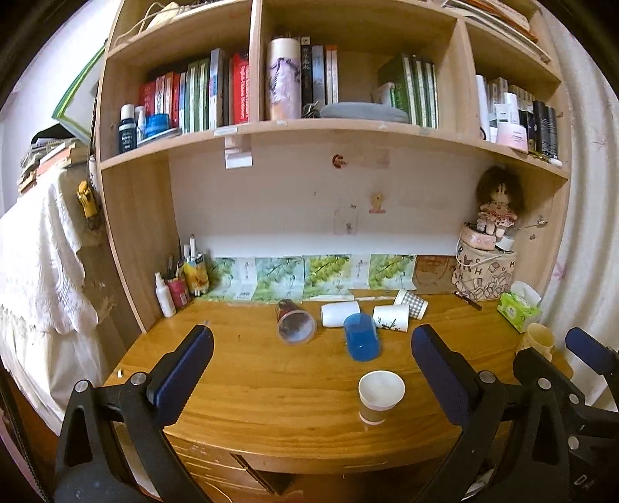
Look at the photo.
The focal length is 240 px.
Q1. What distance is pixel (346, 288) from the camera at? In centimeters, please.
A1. Roughly 73.8 centimeters from the viewpoint.

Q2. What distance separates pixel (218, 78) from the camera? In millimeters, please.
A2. It's about 382 millimeters away.

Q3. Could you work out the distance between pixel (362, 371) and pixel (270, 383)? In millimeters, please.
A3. Looks like 183 millimeters.

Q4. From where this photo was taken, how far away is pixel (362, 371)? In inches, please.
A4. The depth is 16.9 inches.

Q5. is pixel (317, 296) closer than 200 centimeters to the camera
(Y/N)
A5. Y.

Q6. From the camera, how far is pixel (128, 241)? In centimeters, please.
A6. About 46.2 centimeters.

